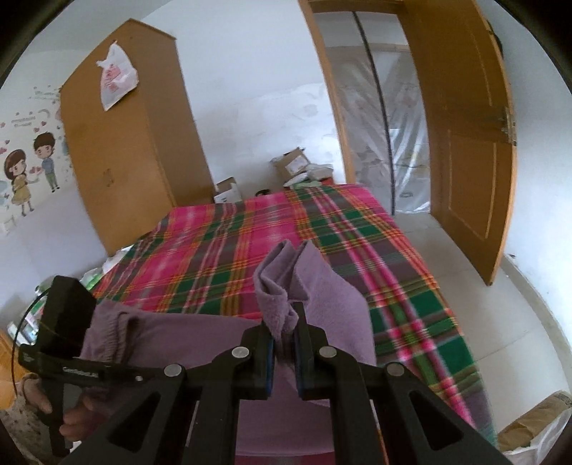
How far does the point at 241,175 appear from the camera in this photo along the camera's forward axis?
152.3 centimetres

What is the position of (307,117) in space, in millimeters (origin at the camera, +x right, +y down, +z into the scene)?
(160, -883, 1260)

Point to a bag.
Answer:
(536, 426)

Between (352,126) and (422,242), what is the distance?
3.439 ft

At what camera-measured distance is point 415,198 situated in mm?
1724

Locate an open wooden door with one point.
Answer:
[465, 143]

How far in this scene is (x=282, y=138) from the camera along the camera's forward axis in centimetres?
135.9

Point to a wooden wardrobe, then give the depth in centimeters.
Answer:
[136, 150], 89.7 centimeters

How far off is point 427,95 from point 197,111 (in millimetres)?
1757

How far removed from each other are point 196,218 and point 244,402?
2.055 ft

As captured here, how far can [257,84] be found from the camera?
1.16 meters

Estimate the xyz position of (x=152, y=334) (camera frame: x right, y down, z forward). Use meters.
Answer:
(-0.187, 0.120, 0.258)

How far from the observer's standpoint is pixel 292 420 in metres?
0.14

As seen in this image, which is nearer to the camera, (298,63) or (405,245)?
(405,245)

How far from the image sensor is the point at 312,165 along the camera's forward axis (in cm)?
128.4

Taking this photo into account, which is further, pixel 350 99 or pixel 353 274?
pixel 350 99

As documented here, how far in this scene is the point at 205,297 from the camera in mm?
334

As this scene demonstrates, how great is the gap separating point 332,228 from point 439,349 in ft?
1.02

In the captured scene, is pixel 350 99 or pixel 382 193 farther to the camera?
pixel 382 193

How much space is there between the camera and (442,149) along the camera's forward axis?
47.19 inches
